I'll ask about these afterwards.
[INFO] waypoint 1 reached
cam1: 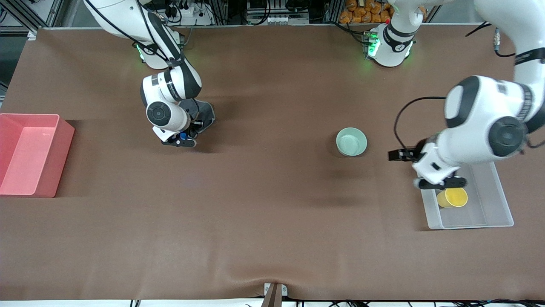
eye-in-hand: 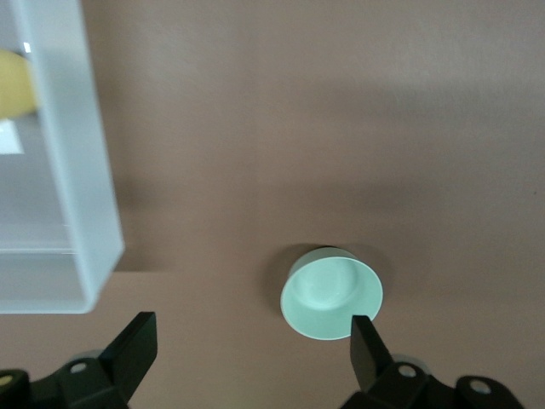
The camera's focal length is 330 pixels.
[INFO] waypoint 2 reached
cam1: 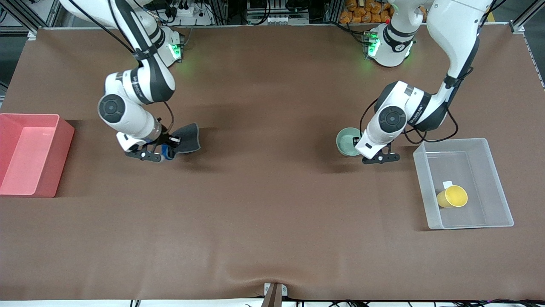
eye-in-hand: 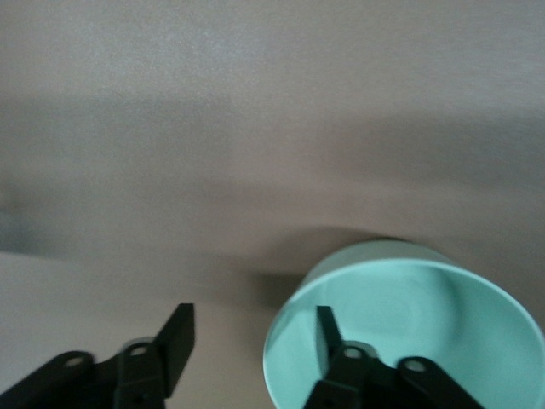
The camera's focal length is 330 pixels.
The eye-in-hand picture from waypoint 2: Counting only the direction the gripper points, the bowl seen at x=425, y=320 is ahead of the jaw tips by 1.7 cm.
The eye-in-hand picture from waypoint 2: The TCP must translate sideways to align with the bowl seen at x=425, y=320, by 9.3 cm to the right.
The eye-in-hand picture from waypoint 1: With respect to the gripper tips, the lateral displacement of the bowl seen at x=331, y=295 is 8.5 cm to the right.
